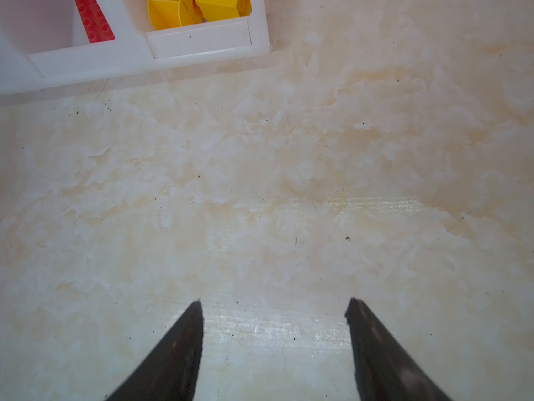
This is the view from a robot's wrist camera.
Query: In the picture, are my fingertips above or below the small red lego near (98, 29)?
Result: below
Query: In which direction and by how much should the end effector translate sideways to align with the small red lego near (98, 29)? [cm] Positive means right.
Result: -17.7
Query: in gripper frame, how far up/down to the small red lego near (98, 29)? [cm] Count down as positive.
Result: -10.4
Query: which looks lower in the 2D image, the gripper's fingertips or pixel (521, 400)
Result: pixel (521, 400)
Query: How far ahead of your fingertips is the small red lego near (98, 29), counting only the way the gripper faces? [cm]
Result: 22.1
